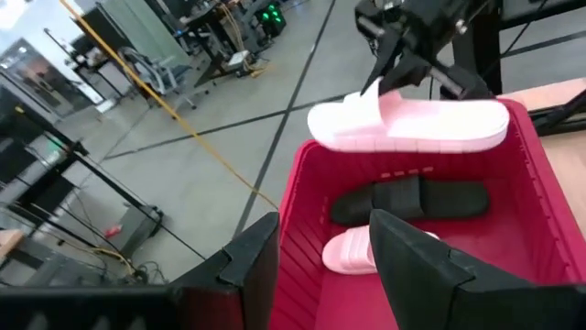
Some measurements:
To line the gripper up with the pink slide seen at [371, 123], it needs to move 81 mm right.
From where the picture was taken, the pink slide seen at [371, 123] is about 359 mm away.
